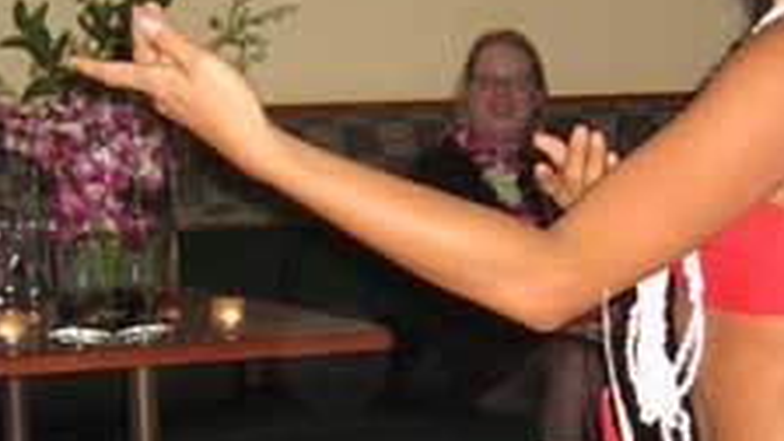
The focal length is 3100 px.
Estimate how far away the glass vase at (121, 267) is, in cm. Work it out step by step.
Edge pixels: (120, 205), (120, 336)
Actual size: about 19.8 cm
Apparent size = 336 - 205 = 131 px
Depth = focal length * actual size / apparent size = 3100 * 19.8 / 131 = 468.5 cm
